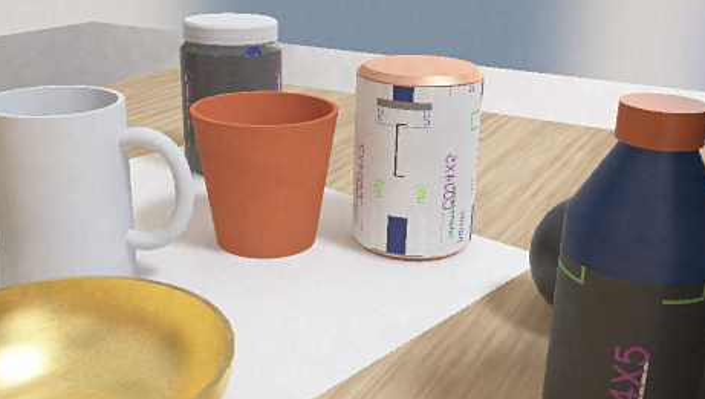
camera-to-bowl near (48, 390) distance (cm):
34
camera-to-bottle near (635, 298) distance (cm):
28
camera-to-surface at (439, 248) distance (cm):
48
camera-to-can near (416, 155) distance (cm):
46
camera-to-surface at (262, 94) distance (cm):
52
